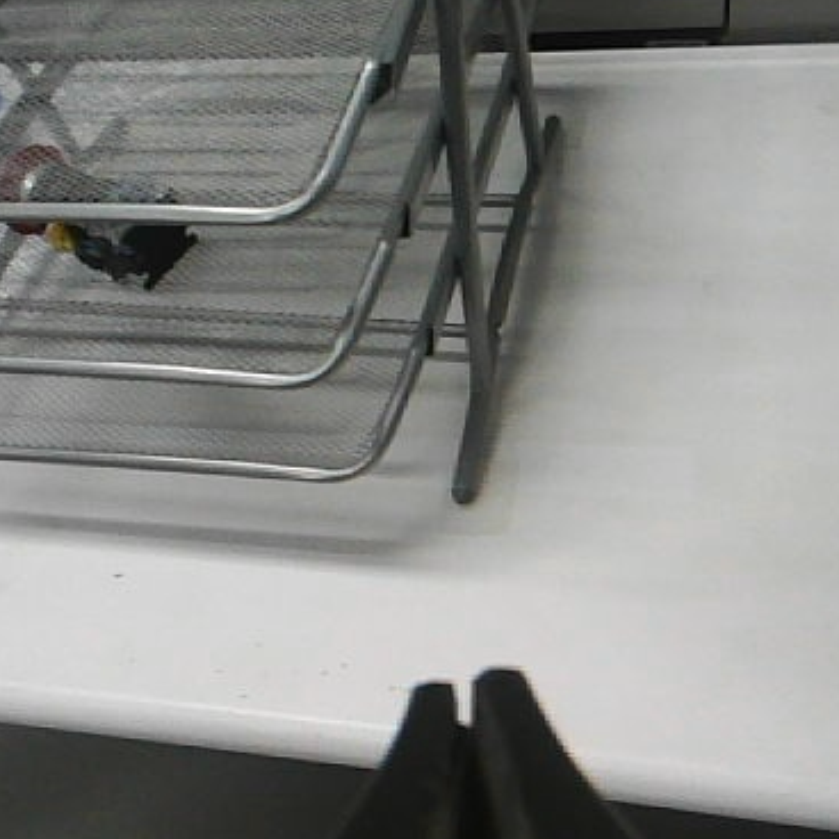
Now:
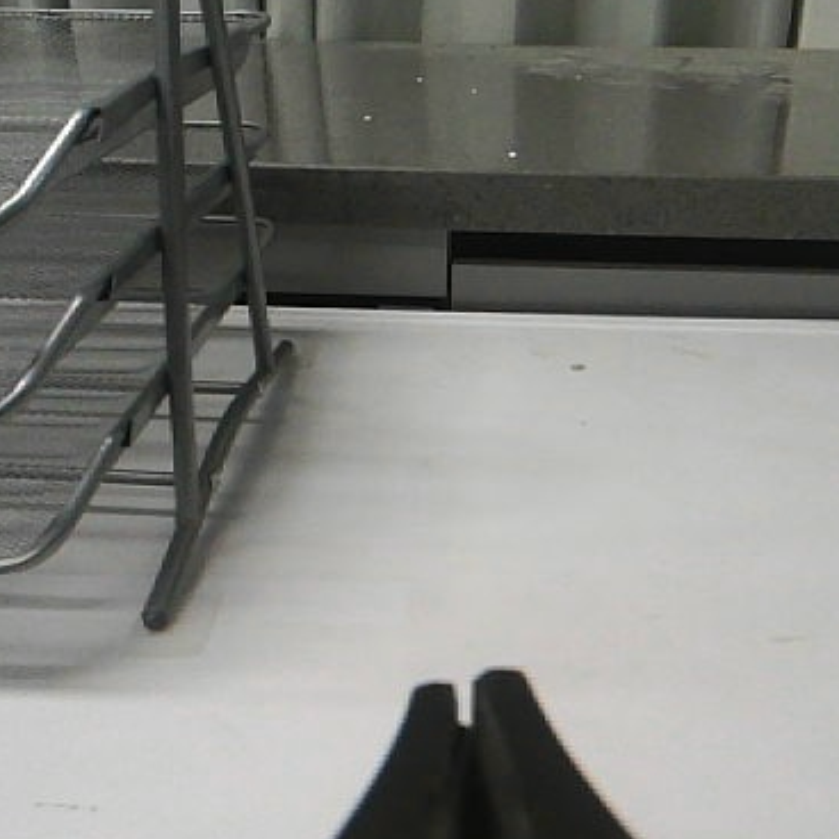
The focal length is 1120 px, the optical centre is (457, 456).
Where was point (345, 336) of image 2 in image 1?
[614, 95]
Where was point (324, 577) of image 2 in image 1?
[612, 441]
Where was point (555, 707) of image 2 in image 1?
out of view
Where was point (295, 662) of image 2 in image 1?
[592, 543]
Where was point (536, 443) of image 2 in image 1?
[826, 251]
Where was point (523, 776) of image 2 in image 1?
on the gripper
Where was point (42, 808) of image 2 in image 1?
[396, 692]
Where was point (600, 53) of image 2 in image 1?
out of view
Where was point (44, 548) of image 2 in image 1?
[369, 462]
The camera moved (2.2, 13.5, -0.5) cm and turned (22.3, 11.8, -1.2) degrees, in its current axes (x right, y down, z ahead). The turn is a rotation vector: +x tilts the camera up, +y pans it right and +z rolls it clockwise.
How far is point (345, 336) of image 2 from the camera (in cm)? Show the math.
Same point in image 1: (614, 95)
Lens distortion: small
Without the rotation = (614, 95) rotated by (-22.3, -11.8, 1.2) degrees = (380, 546)
Parallax in y = 546 − 336 = 210 px
Pixels from centre = 546 − 456 = 90 px
Depth = (focal length × move down − pixels from centre × move ahead) / parallax = (1120 × 13.5 − 90 × (-0.5)) / 210 = (15120 − (-45)) / 210 = 15165 / 210 = 72.2 cm
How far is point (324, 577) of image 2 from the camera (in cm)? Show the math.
Same point in image 1: (612, 441)
Lens distortion: small
Without the rotation = (612, 441) rotated by (-22.3, -11.8, 1.2) degrees = (376, 899)
Parallax in y = 899 − 577 = 322 px
Pixels from centre = 899 − 456 = 443 px
Depth = (focal length × move down − pixels from centre × move ahead) / parallax = (1120 × 13.5 − 443 × (-0.5)) / 322 = (15120 − (-221.5)) / 322 = 15341.5 / 322 = 47.6 cm
